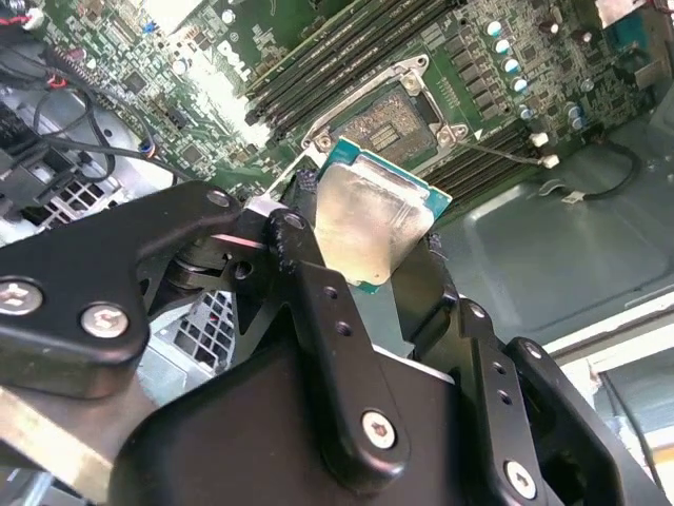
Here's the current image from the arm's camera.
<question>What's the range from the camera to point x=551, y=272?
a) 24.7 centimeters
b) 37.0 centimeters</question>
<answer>a</answer>
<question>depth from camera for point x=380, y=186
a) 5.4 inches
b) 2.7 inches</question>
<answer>a</answer>
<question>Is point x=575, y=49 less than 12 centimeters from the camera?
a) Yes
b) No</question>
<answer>b</answer>
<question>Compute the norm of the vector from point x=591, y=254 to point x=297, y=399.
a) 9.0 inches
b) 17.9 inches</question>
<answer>a</answer>
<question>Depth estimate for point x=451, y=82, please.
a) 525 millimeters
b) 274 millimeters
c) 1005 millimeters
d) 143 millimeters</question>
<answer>b</answer>
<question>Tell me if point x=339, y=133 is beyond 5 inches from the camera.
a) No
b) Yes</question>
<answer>b</answer>
